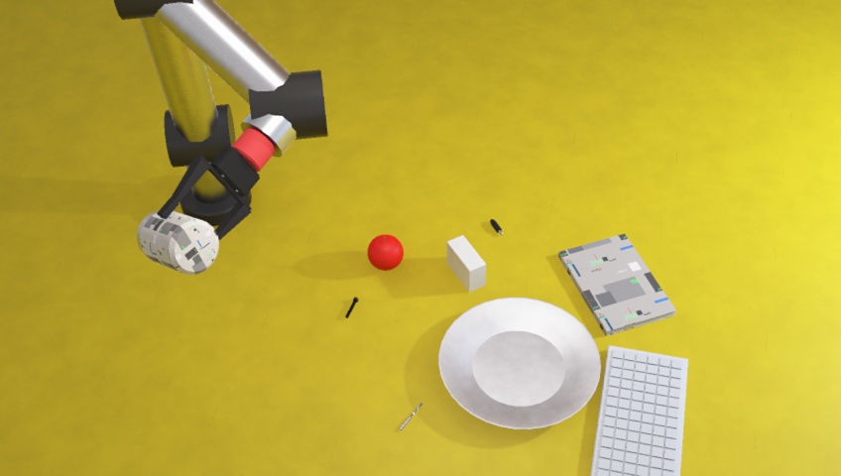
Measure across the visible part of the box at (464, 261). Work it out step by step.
Real size ~ 9.7 cm
Edges: (450, 241), (483, 286)
Apparent size = sqrt((483 - 450)**2 + (286 - 241)**2) = 56 px
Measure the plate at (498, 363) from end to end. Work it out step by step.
Real size ~ 26.2 cm
Edges: (438, 363), (600, 363)
Apparent size = 600 - 438 = 162 px
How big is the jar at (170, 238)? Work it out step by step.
Real size ~ 12.4 cm
Edges: (138, 228), (216, 254)
Apparent size = sqrt((216 - 138)**2 + (254 - 228)**2) = 82 px
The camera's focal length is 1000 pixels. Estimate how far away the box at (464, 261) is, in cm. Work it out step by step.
Depth = focal length * real size / apparent size = 1000 * 9.7 / 56 = 173.2 cm
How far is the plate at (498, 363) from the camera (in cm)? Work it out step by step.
Depth = focal length * real size / apparent size = 1000 * 26.2 / 162 = 161.7 cm
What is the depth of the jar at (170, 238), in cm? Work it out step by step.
Depth = focal length * real size / apparent size = 1000 * 12.4 / 82 = 151.2 cm
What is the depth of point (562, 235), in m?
1.85
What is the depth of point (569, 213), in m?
1.89
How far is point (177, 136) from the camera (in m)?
1.75
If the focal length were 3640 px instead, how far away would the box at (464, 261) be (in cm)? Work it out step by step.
Depth = focal length * real size / apparent size = 3640 * 9.7 / 56 = 630.5 cm
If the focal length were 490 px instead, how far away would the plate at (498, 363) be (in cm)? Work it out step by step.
Depth = focal length * real size / apparent size = 490 * 26.2 / 162 = 79.2 cm
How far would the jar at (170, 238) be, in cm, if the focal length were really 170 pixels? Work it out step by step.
Depth = focal length * real size / apparent size = 170 * 12.4 / 82 = 25.7 cm
